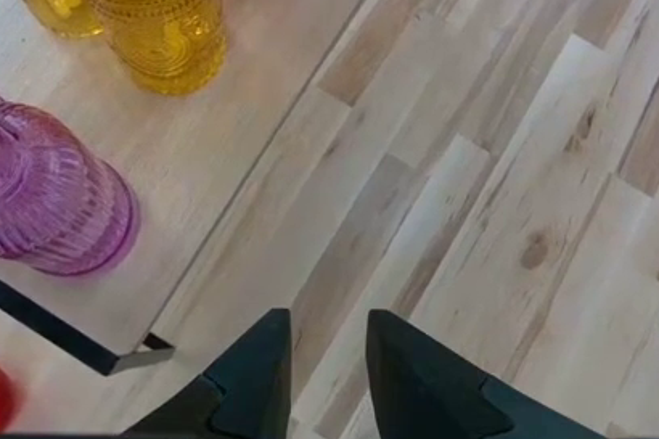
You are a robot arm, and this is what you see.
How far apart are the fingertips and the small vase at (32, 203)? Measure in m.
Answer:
0.135 meters.
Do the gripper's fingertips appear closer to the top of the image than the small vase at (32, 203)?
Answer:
No.
